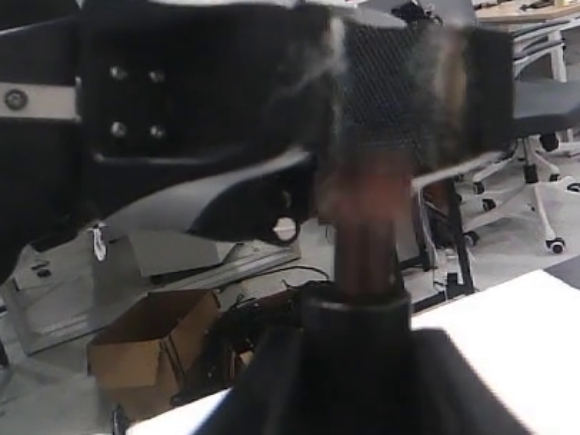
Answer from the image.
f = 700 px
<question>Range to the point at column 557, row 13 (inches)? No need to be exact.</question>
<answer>The point at column 557, row 13 sits about 129 inches away.</answer>
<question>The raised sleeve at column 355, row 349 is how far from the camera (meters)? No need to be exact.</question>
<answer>Roughly 0.10 meters from the viewpoint.</answer>
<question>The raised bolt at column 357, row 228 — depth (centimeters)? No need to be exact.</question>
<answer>Its depth is about 10 centimeters.</answer>
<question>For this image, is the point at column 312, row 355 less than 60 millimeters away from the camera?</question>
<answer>no</answer>
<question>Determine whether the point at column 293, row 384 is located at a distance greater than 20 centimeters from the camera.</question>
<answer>no</answer>
